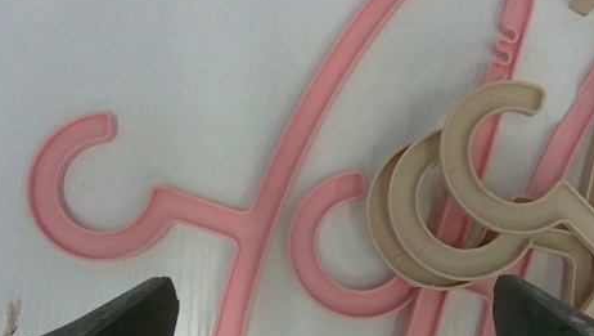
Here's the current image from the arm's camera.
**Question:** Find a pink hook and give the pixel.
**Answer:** x=48, y=198

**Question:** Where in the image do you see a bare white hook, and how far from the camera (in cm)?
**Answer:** I can't find the bare white hook in this picture.

